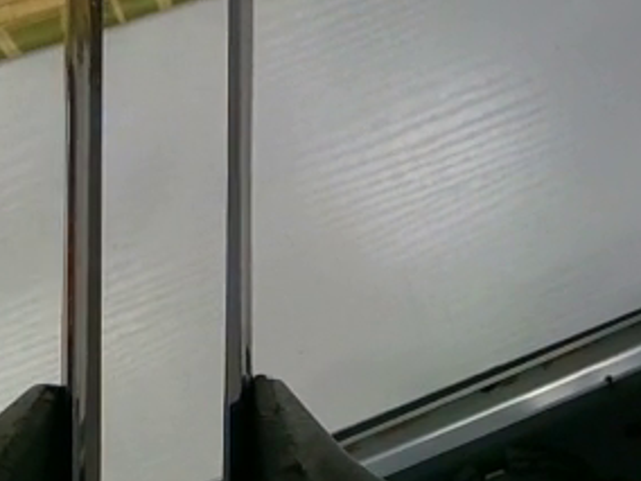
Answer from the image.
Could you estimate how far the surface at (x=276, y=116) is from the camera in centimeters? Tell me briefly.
Its depth is about 29 centimetres.

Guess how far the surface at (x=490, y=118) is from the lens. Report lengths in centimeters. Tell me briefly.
Approximately 30 centimetres.

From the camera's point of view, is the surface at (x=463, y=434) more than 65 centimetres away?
No

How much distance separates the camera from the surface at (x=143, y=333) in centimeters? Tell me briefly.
Looks like 30 centimetres.

